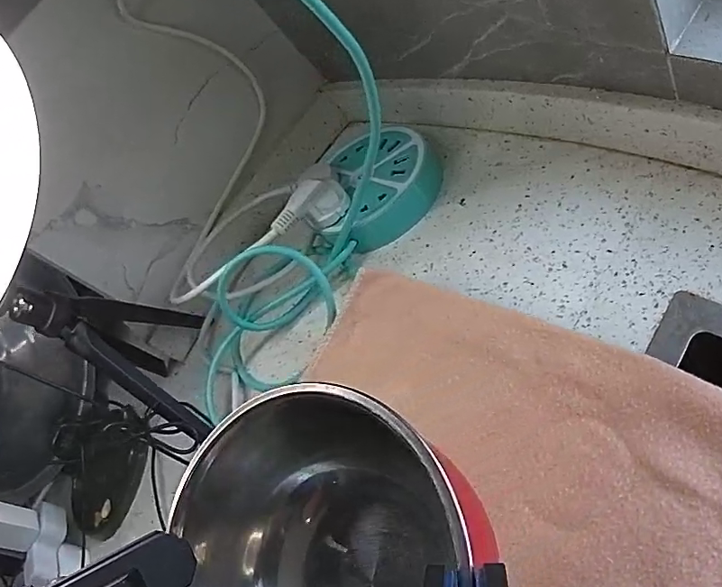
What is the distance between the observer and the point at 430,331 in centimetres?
32.0

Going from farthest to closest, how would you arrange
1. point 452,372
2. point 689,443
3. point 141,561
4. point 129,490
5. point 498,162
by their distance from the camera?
point 129,490 → point 498,162 → point 452,372 → point 689,443 → point 141,561

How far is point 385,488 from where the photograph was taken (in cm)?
16.1

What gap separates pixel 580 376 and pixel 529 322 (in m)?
0.045

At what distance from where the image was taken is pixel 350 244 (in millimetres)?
431

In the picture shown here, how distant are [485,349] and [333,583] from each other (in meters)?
0.166

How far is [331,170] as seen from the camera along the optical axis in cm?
45.7

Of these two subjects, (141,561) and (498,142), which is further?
(498,142)

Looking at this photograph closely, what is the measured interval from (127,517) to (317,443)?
15.51 inches

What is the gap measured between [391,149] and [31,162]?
279mm

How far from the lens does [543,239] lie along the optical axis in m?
0.356

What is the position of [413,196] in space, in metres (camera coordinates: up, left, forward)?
(0.074, -0.037, 0.418)

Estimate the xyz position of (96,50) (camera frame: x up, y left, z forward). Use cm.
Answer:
(21.4, 22.3, 39.9)

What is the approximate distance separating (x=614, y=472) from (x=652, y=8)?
0.252 m

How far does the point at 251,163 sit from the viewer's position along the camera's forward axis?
1.733 ft

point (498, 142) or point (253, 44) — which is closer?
point (498, 142)

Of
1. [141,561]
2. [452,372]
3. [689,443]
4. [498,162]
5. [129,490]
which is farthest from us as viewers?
[129,490]

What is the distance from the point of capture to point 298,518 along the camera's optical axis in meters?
0.174

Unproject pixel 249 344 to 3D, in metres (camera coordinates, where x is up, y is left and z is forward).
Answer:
(-0.041, 0.096, 0.470)

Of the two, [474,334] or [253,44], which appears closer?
[474,334]

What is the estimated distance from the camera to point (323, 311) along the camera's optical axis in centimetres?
43.7

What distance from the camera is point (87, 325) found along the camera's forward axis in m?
0.375

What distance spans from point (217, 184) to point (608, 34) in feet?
1.173
